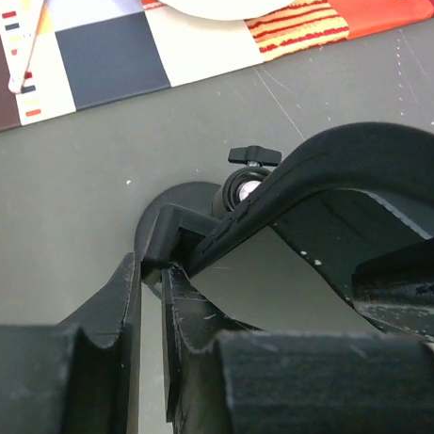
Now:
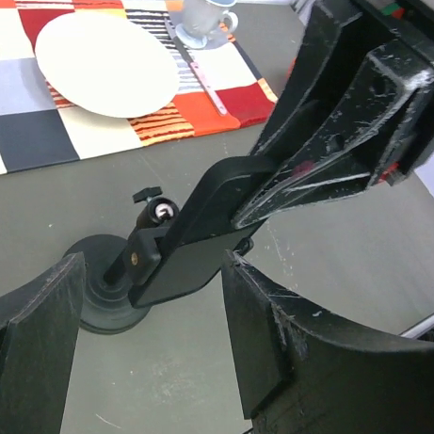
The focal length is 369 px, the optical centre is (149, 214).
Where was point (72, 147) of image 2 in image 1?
[161, 69]
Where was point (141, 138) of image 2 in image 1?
[262, 49]
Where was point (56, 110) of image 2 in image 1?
[142, 14]
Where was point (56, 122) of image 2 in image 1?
[143, 33]
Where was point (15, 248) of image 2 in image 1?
[84, 211]
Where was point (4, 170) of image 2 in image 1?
[73, 108]
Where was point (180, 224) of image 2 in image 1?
moved
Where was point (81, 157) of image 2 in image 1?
[173, 84]
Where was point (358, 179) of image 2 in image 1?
moved
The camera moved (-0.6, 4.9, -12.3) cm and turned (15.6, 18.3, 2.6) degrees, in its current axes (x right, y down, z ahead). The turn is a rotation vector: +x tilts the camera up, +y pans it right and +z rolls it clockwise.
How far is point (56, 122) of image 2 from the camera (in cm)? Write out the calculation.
Same point in image 1: (143, 33)
Lens distortion: small
Without the rotation = (143, 33) rotated by (-15.6, -18.3, -2.6) degrees = (20, 142)
Shift in x = 20 − 56 = -36 px
Pixels from centre = 20 − 149 = -129 px
Depth = (focal length × move right − pixels from centre × move ahead) / shift = (369 × (-0.6) − (-129) × (-12.3)) / (-36) = (-221.4 − 1586.7) / (-36) = -1808.1 / (-36) = 50.2 cm
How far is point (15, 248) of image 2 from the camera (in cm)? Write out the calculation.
Same point in image 1: (84, 211)
Lens distortion: small
Without the rotation = (84, 211) rotated by (-15.6, -18.3, -2.6) degrees = (-53, 327)
Shift in y = 327 − 248 = 79 px
Pixels from centre = 327 − 214 = 113 px
Depth = (focal length × move down − pixels from centre × move ahead) / shift = (369 × 4.9 − 113 × (-12.3)) / 79 = (1808.1 − (-1389.9)) / 79 = 3198 / 79 = 40.5 cm
